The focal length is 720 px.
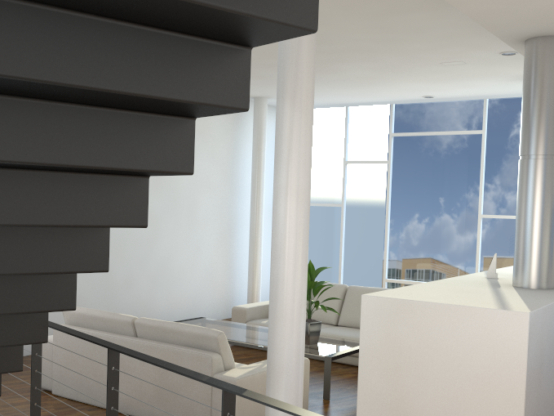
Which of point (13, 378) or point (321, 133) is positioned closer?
point (13, 378)

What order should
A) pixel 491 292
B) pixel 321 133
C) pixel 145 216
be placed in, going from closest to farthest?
pixel 145 216 < pixel 491 292 < pixel 321 133

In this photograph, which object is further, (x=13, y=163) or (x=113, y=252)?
(x=113, y=252)

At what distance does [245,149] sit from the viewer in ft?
26.5

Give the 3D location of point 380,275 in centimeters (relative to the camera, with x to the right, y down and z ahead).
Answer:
(116, 76, 817)

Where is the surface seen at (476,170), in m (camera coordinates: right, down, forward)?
(2.05, -0.38, 7.64)

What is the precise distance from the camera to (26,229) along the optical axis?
2281 mm

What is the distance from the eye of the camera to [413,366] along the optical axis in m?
3.28

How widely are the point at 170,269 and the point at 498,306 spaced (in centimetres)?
434

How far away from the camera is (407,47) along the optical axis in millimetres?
5296

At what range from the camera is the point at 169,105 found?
1864 millimetres

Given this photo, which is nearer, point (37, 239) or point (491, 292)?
point (37, 239)

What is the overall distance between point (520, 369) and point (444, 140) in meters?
5.04

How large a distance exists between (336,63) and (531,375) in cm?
341

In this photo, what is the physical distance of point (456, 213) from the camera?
25.4 feet

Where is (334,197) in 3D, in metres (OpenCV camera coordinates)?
(0.67, -0.12, 8.49)

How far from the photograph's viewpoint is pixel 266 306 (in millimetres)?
6583

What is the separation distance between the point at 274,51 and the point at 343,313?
7.65 feet

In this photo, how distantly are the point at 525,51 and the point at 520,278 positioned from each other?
1.24 metres

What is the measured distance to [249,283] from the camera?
7827 mm

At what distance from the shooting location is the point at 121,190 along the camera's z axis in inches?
88.0

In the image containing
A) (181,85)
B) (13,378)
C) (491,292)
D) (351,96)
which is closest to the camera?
(181,85)

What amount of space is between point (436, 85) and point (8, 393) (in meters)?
4.58
